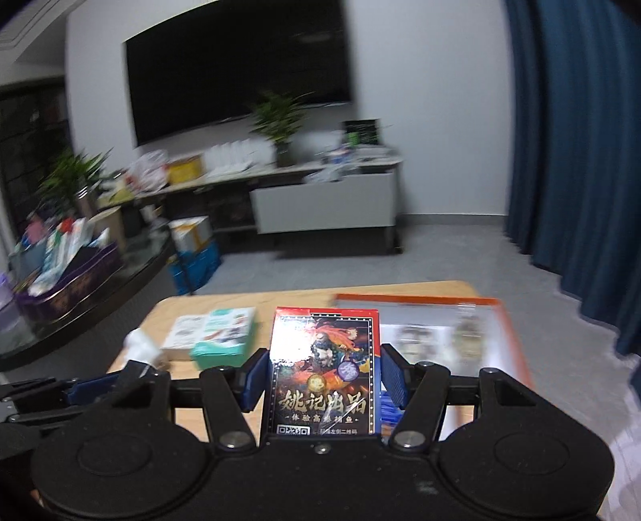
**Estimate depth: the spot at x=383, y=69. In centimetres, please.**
128.9 cm

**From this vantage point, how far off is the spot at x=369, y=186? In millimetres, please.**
1204 mm

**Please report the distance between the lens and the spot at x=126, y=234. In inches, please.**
28.9 in

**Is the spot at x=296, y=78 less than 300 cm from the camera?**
yes

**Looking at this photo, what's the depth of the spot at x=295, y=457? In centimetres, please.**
5.2 cm

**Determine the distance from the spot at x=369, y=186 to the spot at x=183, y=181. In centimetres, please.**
106.5 cm

